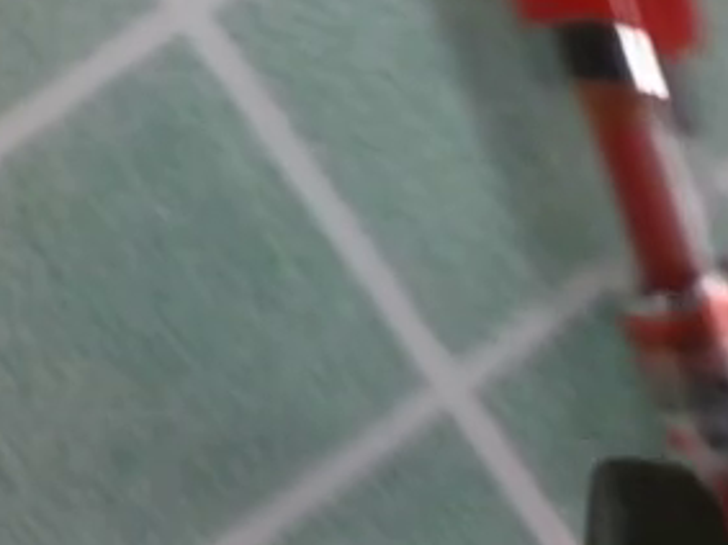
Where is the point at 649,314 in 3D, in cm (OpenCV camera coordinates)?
(2.4, 0.4, 13.2)

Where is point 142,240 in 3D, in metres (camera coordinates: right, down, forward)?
(-0.018, -0.003, 0.126)

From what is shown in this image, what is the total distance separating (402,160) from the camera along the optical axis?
0.427ft

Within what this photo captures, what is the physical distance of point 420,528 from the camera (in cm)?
13.4

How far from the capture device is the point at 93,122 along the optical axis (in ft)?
0.41

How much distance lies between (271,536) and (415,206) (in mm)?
30

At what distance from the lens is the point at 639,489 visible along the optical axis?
0.348ft

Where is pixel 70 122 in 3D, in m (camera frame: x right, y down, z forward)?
(-0.023, -0.012, 0.124)

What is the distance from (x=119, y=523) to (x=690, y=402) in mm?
49

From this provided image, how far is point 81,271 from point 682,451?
5.4 centimetres

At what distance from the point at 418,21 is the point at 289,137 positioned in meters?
0.01

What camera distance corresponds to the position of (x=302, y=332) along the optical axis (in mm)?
130

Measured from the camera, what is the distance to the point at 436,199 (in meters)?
0.13

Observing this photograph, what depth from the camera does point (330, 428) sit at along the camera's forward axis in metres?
0.13

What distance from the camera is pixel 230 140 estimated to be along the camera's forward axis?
0.13 metres

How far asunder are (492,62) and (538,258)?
1.7 centimetres

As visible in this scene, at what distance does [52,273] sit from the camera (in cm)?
12.6

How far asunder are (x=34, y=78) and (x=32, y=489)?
0.03 m
